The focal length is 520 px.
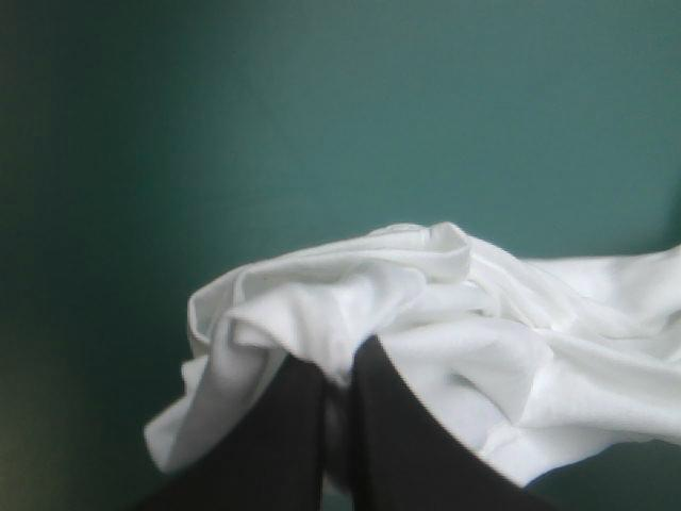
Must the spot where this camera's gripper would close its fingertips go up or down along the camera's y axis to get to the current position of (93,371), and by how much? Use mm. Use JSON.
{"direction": "down", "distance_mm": 50}

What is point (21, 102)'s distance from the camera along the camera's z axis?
315 millimetres

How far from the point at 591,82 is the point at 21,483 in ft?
1.464

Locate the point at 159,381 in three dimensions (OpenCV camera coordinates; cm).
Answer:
(-10.4, 8.9, 31.1)

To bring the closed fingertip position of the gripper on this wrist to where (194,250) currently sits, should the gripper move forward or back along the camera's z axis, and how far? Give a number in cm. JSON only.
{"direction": "forward", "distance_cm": 20.4}

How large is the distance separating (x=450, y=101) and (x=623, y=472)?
264 mm

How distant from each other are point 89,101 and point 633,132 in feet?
1.226

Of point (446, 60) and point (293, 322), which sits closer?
point (293, 322)

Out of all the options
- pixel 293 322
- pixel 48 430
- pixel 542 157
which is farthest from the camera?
pixel 542 157

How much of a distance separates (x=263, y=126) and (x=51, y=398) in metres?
0.202

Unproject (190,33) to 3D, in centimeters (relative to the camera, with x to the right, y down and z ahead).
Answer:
(-9.2, -12.5, 33.7)

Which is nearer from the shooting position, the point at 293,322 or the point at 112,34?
the point at 293,322

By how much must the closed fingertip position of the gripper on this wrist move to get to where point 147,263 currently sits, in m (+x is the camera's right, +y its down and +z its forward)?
(-0.115, -0.011, 0.198)

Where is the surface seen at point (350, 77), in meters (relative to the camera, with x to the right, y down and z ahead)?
(0.010, -0.102, 0.354)

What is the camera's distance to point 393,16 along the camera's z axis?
0.364 m

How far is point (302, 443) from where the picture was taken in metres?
0.074

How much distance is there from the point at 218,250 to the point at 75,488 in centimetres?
15.2

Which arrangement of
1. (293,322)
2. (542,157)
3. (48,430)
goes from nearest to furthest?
(293,322)
(48,430)
(542,157)

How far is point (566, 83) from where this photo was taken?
385mm

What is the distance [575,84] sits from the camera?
38.6 centimetres

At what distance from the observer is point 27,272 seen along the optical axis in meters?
0.305

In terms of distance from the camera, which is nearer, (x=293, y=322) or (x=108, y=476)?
(x=293, y=322)

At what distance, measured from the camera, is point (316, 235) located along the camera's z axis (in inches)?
13.31

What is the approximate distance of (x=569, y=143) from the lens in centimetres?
38.0

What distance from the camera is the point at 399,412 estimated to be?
0.082 m

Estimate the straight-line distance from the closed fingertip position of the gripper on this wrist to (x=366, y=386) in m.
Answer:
0.030

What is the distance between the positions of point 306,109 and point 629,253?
0.248 m
